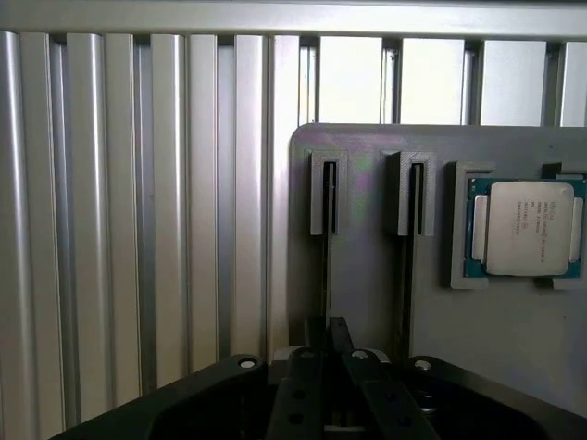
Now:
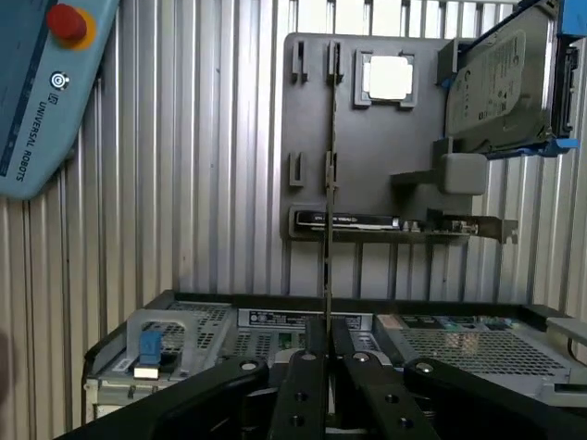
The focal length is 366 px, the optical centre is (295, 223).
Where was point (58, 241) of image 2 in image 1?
out of view
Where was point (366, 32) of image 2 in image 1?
[465, 114]
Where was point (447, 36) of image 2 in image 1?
out of view
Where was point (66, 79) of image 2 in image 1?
out of view
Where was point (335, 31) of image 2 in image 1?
[401, 117]
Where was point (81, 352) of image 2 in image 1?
out of view
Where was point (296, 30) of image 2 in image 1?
[316, 113]
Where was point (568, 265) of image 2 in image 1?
out of view
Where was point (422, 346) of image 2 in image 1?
out of view
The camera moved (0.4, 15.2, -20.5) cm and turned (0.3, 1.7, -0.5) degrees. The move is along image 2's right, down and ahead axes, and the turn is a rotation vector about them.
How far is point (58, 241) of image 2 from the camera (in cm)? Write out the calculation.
Same point in image 1: out of view, so can't triangulate
Depth by eye ≈ 38.9 cm
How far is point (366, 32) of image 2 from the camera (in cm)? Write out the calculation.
Same point in image 1: (465, 114)
Lens distortion: small
Corrected for the turn = (465, 114) rotated by (-0.3, -1.7, 0.5) degrees = (453, 119)
Shift in x = 453 − 366 = 87 px
Pixels from centre = 453 − 295 = 158 px
Depth = (focal length × move right − pixels from centre × move ahead) / shift = (366 × 0.4 − 158 × (-20.5)) / 87 = (146.4 − (-3239)) / 87 = 3385.4 / 87 = 38.9 cm
